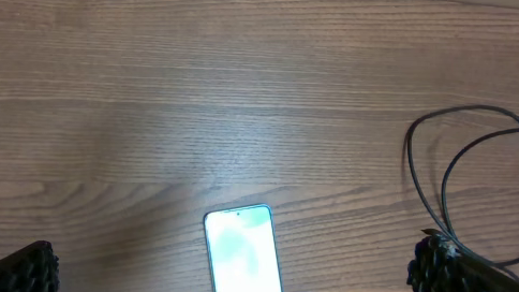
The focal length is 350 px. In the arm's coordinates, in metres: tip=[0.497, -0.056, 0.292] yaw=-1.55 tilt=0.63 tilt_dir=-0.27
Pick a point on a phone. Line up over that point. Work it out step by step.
Phone: pixel (239, 228)
Going straight down, the gripper lands at: (169, 204)
Gap right in the image ≈ 0.077 m
Gap up in the image ≈ -0.025 m
Image right, in the arm's axes = (cos(yaw), sin(yaw)) = (cos(-1.55), sin(-1.55)) = (0.021, -1.000)
Image up, in the arm's axes = (-sin(yaw), cos(yaw)) = (1.000, 0.021)
Move = gap right × image right + gap up × image up = 0.077 × (0.021, -1.000) + (-0.025) × (1.000, 0.021) = (-0.023, -0.078) m
New position = tip + move = (0.497, -0.056) + (-0.023, -0.078) = (0.474, -0.134) m
Distance to move = √((-0.023)² + (-0.078)²) = 0.081 m
Lined up already (within 0.02 m)? 0.081 ≥ 0.02, so no
